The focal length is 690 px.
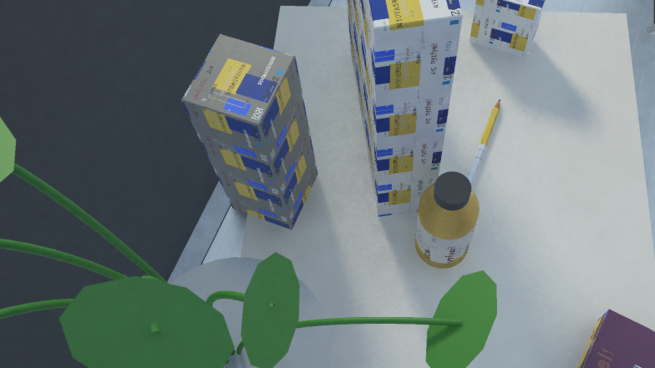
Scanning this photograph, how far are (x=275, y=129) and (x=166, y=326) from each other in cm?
32.8

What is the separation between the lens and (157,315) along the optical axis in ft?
0.783

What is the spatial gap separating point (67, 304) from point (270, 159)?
0.895 feet

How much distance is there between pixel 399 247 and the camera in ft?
2.243

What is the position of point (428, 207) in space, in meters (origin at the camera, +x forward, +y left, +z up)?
(0.593, -0.086, -0.020)

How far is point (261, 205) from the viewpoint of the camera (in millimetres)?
672

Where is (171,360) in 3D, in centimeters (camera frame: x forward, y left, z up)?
(23.8, 5.4, -6.1)

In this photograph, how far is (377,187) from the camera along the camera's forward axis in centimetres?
64.8

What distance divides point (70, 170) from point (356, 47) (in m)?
0.500

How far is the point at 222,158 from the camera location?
0.605 metres

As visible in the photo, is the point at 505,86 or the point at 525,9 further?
the point at 505,86

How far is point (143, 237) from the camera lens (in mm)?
1239

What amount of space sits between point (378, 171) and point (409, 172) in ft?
0.099

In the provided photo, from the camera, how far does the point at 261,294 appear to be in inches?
12.27

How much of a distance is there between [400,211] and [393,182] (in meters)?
0.069

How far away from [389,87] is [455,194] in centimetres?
12.2

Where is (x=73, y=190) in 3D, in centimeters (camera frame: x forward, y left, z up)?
(98.7, 36.3, -1.0)

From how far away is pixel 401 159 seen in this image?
596 mm

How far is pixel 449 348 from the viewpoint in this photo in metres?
0.392
